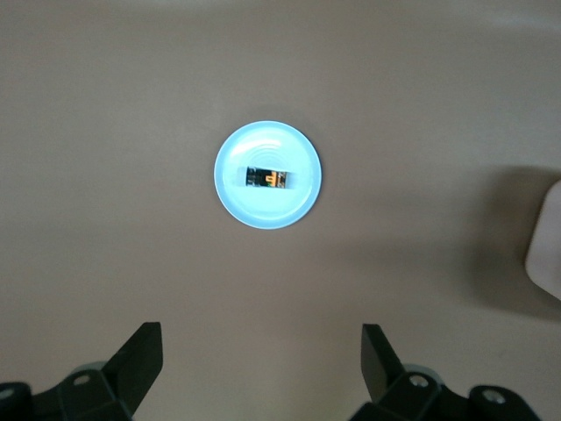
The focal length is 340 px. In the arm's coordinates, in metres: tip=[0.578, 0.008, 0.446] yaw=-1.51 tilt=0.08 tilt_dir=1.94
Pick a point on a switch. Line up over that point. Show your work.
Switch: pixel (267, 179)
Where the gripper would land: (298, 220)
Gap right in the picture ≈ -0.050 m
Gap up in the picture ≈ 0.074 m
Picture right, in the arm's axes = (cos(yaw), sin(yaw)) = (cos(-1.51), sin(-1.51)) = (0.061, -0.998)
Picture up, in the arm's axes = (-sin(yaw), cos(yaw)) = (0.998, 0.061)
Move = gap right × picture right + gap up × picture up = -0.050 × (0.061, -0.998) + 0.074 × (0.998, 0.061) = (0.071, 0.054) m
New position = tip + move = (0.578, 0.008) + (0.071, 0.054) = (0.649, 0.062) m
Length of the move = √(0.071² + 0.054²) = 0.089 m
Lined up already (within 0.02 m)? 0.089 ≥ 0.02, so no
